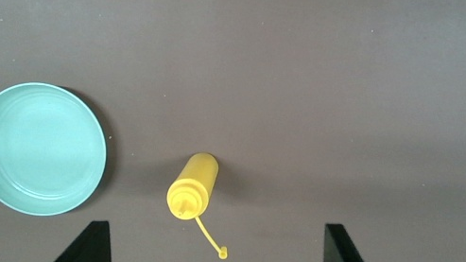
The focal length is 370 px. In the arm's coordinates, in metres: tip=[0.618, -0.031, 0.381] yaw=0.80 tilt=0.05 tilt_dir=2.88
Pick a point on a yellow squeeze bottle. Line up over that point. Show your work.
Yellow squeeze bottle: at (188, 196)
Going straight down, the gripper lands at: (241, 120)
Gap right in the picture ≈ -0.055 m
Gap up in the picture ≈ -0.065 m
Picture right, in the arm's axes = (cos(yaw), sin(yaw)) = (cos(0.80), sin(0.80)) = (0.697, 0.717)
Picture up, in the arm's axes = (-sin(yaw), cos(yaw)) = (-0.717, 0.697)
Move = gap right × picture right + gap up × picture up = -0.055 × (0.697, 0.717) + (-0.065) × (-0.717, 0.697) = (0.008, -0.085) m
Target = tip + move = (0.618, -0.031) + (0.008, -0.085) = (0.626, -0.116) m
Distance to move = √(0.008² + (-0.085)²) = 0.085 m
Lined up to begin with (within 0.02 m)? 0.085 ≥ 0.02, so no
